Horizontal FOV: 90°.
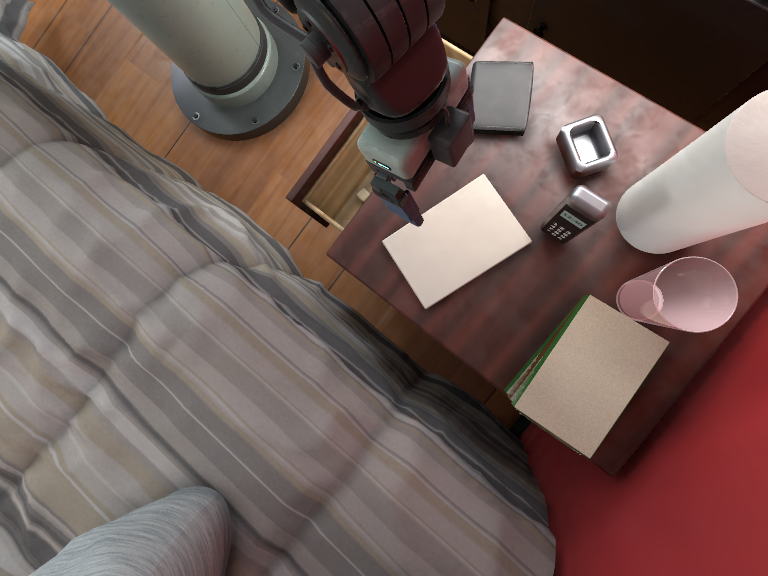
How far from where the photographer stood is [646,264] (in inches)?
21.88

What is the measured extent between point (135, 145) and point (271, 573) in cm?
110.1

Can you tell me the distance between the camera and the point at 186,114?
4.235ft

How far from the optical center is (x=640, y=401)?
21.38 inches

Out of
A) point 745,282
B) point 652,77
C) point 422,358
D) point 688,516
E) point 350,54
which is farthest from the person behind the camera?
point 422,358

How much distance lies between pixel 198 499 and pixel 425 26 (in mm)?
592

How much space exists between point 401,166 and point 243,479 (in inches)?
18.83

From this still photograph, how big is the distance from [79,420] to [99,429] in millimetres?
40

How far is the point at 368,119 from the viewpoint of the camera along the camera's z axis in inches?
11.11

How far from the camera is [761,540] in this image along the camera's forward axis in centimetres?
33.5

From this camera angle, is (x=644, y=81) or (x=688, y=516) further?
(x=644, y=81)

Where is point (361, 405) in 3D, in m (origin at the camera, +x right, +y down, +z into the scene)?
(-0.033, 0.173, 0.569)

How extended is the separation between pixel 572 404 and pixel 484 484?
180mm

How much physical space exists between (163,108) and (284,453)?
1355 mm

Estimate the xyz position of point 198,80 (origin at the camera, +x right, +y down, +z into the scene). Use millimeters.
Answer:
(-554, -619, 1154)

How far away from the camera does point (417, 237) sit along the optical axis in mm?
607

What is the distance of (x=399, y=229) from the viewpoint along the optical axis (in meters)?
0.61

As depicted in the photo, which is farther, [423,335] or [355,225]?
[423,335]

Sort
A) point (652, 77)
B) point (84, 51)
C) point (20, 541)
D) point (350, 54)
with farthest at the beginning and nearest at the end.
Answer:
point (84, 51) → point (652, 77) → point (20, 541) → point (350, 54)

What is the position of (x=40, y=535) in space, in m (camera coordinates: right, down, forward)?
(-0.526, 0.379, 0.592)

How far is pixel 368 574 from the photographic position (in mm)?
505

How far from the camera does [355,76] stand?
0.23m

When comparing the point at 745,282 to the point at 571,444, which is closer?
the point at 571,444
